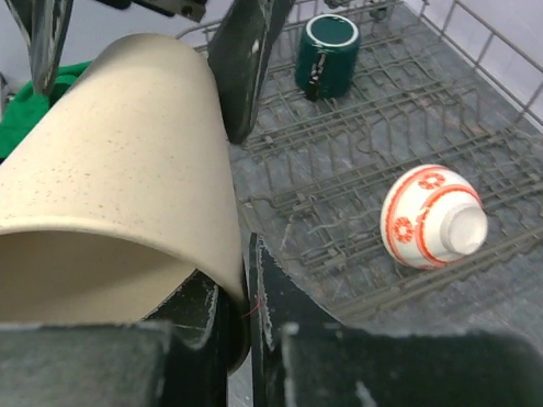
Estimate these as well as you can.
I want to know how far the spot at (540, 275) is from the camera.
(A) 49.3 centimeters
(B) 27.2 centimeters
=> (A)
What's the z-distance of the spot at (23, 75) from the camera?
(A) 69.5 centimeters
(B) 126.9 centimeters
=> (A)
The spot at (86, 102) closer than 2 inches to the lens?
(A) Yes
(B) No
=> (B)
